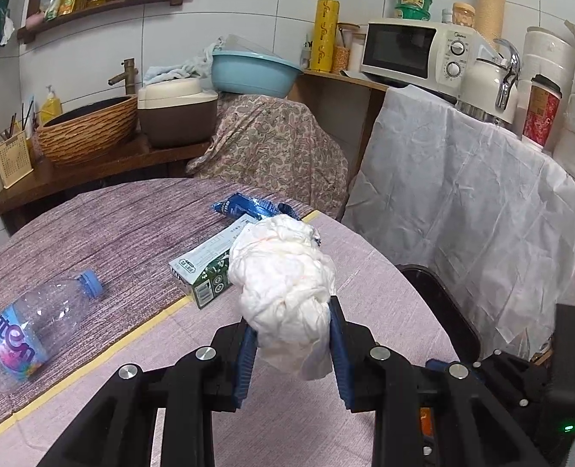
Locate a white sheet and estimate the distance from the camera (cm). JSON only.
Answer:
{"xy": [465, 216], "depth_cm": 52.8}

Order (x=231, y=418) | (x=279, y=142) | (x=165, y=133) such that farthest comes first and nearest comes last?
(x=279, y=142) → (x=165, y=133) → (x=231, y=418)

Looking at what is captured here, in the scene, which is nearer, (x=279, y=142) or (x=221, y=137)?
(x=221, y=137)

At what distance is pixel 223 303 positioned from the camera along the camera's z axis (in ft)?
0.92

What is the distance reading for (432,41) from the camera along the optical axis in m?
0.56

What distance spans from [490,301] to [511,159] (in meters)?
0.33

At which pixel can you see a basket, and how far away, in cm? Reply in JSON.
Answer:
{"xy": [87, 130], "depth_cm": 52.8}

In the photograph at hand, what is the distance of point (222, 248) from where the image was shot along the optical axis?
278mm

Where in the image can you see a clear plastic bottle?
(35, 332)

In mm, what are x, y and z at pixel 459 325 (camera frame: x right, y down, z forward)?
(387, 207, 475)

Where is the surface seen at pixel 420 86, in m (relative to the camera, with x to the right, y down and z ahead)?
(0.421, -0.471, 0.668)

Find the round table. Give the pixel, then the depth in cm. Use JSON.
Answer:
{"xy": [121, 224], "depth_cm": 36.8}

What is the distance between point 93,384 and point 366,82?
3.264ft

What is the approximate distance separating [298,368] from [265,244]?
57 mm

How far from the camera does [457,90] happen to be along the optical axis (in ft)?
1.81

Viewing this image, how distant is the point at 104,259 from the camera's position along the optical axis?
30.5cm

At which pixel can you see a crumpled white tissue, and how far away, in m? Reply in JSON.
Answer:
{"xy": [282, 289], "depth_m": 0.097}

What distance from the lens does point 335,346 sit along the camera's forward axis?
0.298 feet

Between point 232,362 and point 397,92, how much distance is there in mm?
816

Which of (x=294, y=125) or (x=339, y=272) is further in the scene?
(x=294, y=125)

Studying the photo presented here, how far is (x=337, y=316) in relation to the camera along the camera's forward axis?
0.327 feet

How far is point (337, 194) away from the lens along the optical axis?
41.77 inches

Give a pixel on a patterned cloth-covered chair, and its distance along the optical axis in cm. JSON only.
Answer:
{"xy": [276, 151], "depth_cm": 81.9}
